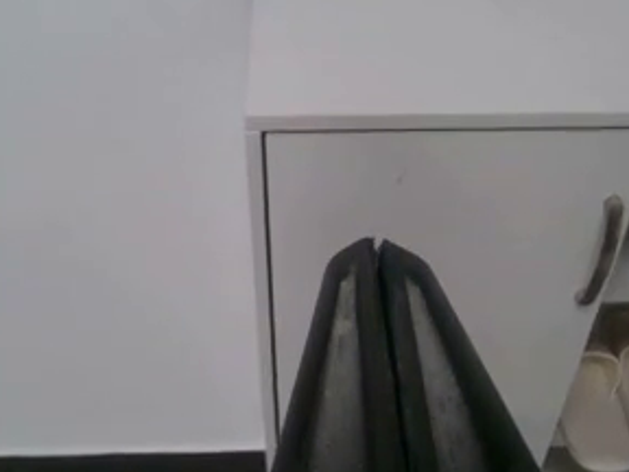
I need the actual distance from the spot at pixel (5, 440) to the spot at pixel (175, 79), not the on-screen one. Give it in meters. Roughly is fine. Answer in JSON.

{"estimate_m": 0.56}

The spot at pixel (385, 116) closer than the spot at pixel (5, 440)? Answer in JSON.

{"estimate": true}

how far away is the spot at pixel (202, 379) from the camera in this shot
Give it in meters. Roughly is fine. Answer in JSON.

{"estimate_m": 0.87}

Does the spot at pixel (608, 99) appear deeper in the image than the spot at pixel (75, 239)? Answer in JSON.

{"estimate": false}

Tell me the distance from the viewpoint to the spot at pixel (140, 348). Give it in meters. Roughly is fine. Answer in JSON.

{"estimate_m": 0.83}

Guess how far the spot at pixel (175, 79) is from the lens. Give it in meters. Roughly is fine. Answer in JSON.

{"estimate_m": 0.63}

